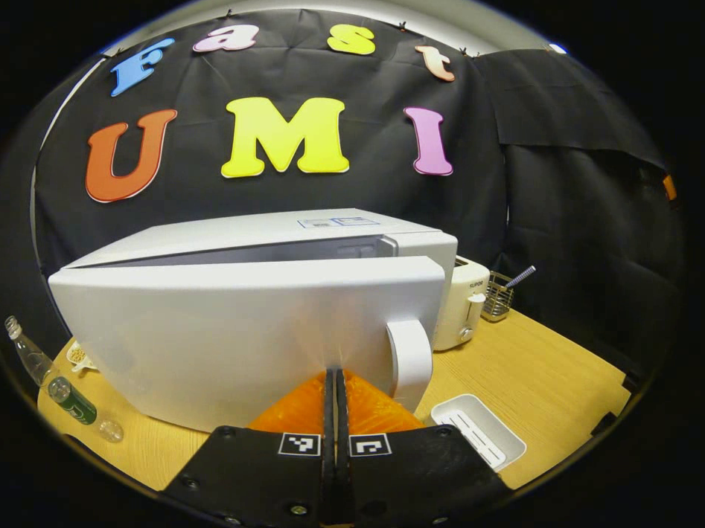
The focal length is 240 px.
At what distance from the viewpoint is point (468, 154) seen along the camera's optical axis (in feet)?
2.37

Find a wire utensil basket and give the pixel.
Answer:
[499, 295]

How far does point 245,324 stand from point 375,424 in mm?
87

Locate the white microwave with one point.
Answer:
(254, 235)

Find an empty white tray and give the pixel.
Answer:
[479, 431]

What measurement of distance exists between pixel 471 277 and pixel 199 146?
67.4 centimetres

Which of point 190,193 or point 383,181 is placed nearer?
point 190,193

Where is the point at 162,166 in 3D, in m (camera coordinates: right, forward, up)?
(-0.471, 0.405, 0.286)

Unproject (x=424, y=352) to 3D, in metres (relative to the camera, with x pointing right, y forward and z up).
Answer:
(0.041, 0.122, -0.057)

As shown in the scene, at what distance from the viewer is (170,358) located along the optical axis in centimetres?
10.9

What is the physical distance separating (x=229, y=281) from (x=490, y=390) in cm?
36.8

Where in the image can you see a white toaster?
[463, 303]

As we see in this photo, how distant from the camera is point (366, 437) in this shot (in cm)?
6.3

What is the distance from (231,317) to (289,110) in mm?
650

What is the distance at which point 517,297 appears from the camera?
2.773ft

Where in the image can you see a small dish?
(79, 356)

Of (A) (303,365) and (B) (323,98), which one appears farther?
(B) (323,98)

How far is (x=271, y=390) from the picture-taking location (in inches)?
5.19

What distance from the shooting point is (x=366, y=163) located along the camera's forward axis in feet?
2.02

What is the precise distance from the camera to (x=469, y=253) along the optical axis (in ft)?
2.70

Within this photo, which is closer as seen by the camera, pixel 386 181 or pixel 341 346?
pixel 341 346

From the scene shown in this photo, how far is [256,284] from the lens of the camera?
112 mm
